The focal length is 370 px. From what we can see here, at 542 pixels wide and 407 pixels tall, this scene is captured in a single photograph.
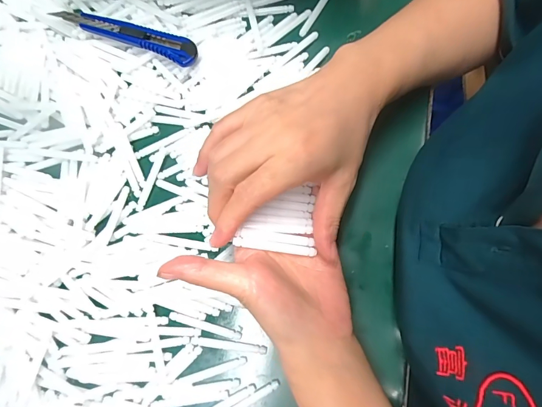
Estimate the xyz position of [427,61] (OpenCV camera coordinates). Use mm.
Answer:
(114, -104, 266)

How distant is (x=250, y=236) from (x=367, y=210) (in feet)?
0.371

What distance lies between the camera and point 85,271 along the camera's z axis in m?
0.289

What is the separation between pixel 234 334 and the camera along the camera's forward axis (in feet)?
0.932

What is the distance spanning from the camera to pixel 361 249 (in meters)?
0.295

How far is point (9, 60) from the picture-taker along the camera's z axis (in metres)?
0.330

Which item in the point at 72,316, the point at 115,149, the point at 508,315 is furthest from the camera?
the point at 115,149

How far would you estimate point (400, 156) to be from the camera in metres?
0.315

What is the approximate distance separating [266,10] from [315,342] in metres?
0.293

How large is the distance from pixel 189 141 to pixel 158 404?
0.209 metres

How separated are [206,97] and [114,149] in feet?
0.300

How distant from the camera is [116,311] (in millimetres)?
287

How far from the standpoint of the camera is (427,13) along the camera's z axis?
0.907 ft

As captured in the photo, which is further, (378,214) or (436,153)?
(378,214)

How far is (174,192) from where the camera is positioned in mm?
306

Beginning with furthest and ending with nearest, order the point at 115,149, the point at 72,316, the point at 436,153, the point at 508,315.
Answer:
the point at 115,149
the point at 72,316
the point at 436,153
the point at 508,315

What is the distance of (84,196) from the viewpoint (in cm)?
30.8

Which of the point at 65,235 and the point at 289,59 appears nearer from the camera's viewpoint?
the point at 65,235

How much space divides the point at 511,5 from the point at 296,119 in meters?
0.191

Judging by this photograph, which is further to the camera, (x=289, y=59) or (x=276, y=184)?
(x=289, y=59)

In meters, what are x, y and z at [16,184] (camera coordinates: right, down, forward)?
(-0.215, -0.016, 0.309)

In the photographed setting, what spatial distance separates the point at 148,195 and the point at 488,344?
10.23 inches

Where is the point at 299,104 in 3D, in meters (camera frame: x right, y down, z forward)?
(0.019, -0.064, 0.237)
